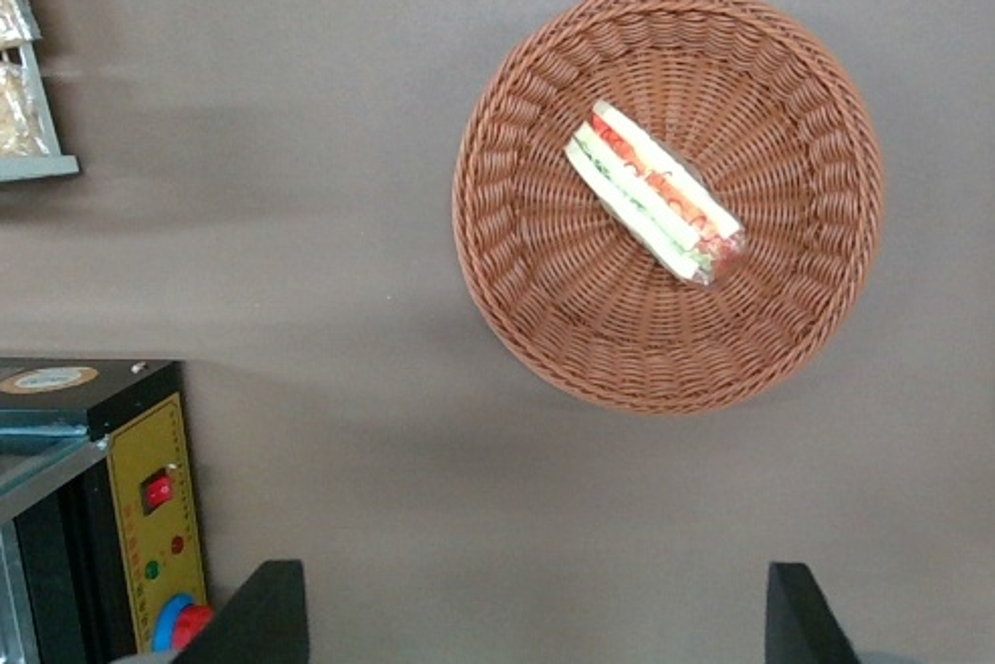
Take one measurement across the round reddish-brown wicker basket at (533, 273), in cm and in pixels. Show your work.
True span ≈ 29.2 cm
Opposite edges: (453, 198), (882, 198)
Span in the image = 882 - 453 = 429 px
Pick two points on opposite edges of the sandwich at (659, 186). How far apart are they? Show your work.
True span ≈ 5.2 cm
Opposite edges: (623, 223), (682, 164)
Span in the image = sqrt((682 - 623)^2 + (223 - 164)^2) = 83 px
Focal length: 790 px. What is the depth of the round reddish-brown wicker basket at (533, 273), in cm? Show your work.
Distance = focal length * true span / span in the image = 790 * 29.2 / 429 = 53.8 cm
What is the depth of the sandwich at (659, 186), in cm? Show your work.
Distance = focal length * true span / span in the image = 790 * 5.2 / 83 = 49.5 cm
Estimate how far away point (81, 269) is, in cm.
60.5
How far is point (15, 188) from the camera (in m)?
0.590
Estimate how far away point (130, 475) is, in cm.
55.8
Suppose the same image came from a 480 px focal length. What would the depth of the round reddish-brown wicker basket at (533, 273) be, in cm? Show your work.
Distance = focal length * true span / span in the image = 480 * 29.2 / 429 = 32.7 cm
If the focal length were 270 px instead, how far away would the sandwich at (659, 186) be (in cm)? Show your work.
Distance = focal length * true span / span in the image = 270 * 5.2 / 83 = 16.9 cm
